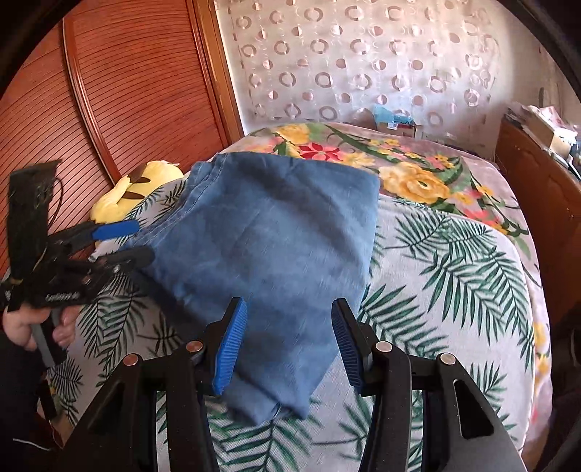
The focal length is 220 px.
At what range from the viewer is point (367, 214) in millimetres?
220

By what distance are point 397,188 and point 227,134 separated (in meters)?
0.906

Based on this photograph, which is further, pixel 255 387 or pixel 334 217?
pixel 334 217

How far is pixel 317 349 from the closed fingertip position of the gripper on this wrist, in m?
0.043

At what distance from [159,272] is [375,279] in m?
0.199

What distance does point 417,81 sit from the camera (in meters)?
1.128

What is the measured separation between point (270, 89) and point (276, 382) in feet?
6.868

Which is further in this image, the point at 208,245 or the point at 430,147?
the point at 430,147

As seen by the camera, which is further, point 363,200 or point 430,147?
point 430,147

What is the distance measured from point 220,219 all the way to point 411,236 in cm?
20.8

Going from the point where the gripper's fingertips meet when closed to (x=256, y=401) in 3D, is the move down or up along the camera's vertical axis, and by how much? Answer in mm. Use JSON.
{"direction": "down", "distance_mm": 65}

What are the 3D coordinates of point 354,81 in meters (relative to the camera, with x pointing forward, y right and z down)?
(1.341, 0.519, -1.302)

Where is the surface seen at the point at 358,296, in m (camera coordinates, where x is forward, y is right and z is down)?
(0.172, 0.058, 0.041)

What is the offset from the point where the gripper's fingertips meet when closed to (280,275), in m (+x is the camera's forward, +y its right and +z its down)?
(0.050, -0.007, -0.014)

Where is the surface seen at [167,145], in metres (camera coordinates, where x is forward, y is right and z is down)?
(0.747, -0.496, -0.417)

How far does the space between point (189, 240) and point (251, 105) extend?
6.808ft

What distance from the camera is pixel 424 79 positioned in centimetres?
108.5

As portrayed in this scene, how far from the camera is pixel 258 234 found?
20.7cm

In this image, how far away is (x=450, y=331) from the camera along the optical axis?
0.143 m

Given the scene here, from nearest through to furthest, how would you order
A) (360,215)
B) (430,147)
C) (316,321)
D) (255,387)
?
(255,387), (316,321), (360,215), (430,147)

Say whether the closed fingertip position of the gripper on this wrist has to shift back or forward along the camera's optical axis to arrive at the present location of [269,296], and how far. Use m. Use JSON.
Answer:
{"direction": "forward", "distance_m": 0.038}

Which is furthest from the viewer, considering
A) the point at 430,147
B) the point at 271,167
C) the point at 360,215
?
the point at 430,147

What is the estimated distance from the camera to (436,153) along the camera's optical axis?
921 millimetres

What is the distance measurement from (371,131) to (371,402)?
133.3cm

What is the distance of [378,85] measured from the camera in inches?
50.74

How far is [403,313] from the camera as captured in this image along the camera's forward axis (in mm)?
165

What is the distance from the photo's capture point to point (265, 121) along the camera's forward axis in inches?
73.87
